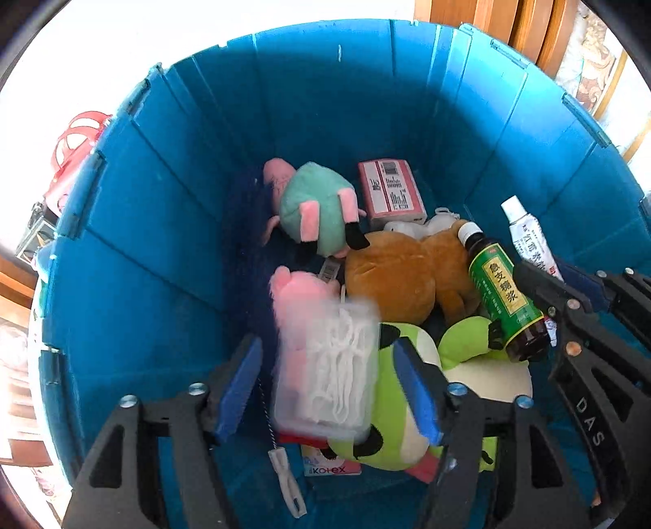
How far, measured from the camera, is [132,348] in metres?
0.103

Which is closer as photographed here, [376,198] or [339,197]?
[339,197]

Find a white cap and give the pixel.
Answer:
[514, 209]

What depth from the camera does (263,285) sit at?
0.252 m

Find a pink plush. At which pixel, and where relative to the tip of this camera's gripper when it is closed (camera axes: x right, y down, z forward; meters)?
(301, 289), offset (-0.023, -0.021, 0.114)

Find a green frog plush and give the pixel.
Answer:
[407,407]

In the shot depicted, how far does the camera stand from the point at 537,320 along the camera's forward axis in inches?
5.04

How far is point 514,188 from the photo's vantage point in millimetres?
200

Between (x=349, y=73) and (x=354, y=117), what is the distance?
0.246ft

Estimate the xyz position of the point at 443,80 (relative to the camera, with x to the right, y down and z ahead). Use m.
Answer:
(0.151, -0.250, 0.223)

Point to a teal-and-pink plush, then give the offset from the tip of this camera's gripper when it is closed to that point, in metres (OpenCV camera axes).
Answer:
(317,208), offset (-0.007, -0.099, 0.106)

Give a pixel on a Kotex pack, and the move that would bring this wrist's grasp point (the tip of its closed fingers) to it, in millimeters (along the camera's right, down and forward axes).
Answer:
(330, 470), offset (5, 196, 100)

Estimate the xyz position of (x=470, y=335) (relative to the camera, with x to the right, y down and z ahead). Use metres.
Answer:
(0.115, 0.048, 0.171)

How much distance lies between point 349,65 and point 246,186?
0.205m

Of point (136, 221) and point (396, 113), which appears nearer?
point (136, 221)

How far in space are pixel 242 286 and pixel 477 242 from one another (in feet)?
0.763

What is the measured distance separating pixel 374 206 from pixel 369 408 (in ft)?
0.778

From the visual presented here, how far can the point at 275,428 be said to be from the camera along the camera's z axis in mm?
206

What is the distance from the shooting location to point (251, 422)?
0.614ft

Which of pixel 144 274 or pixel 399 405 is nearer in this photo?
pixel 144 274

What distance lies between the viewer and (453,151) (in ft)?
0.908

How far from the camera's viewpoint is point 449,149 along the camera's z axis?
28.1 cm

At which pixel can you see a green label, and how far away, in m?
(505,297), 0.155 m
